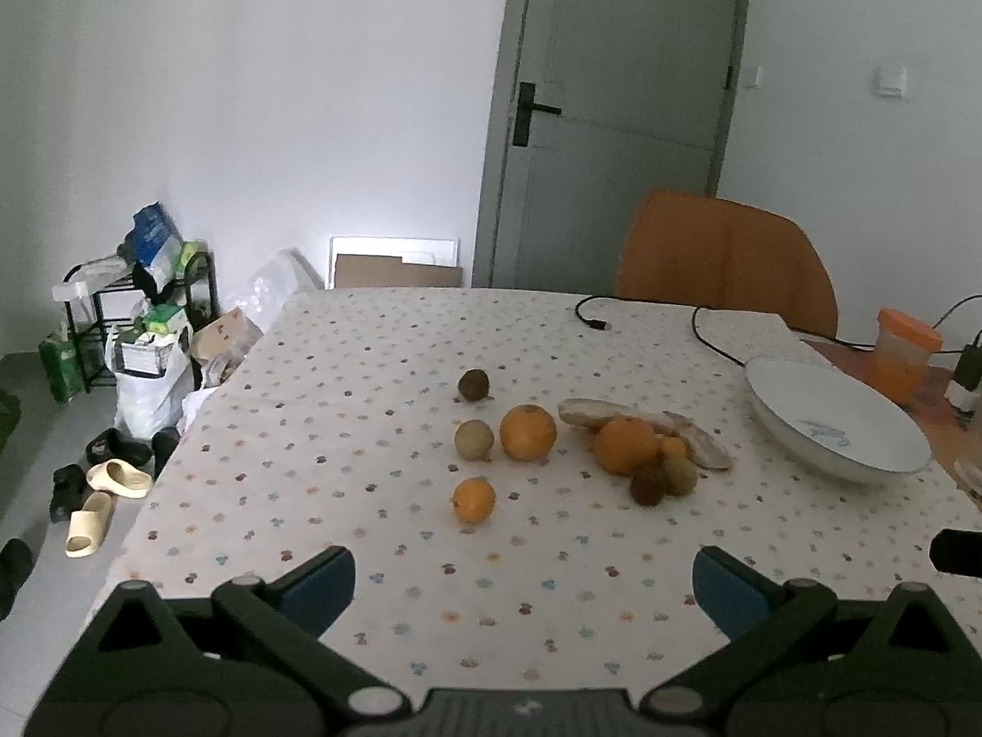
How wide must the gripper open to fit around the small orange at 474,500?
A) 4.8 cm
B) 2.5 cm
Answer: B
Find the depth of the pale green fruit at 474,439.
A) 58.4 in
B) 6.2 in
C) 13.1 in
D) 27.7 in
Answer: C
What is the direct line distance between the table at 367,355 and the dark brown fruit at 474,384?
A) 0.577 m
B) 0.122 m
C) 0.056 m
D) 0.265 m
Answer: B
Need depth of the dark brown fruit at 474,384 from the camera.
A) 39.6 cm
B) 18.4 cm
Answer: A
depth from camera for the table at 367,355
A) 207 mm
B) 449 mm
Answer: B
